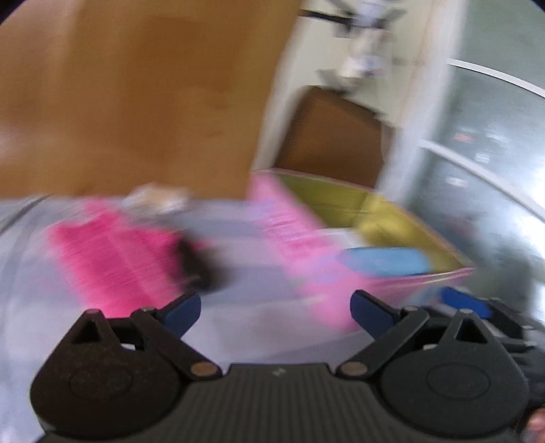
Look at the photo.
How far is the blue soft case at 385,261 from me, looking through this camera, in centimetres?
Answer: 31.0 centimeters
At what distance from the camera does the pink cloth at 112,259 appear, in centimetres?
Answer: 20.8 centimeters
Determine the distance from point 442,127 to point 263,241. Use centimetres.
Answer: 56.1 centimeters
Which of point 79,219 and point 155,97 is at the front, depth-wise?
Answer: point 79,219
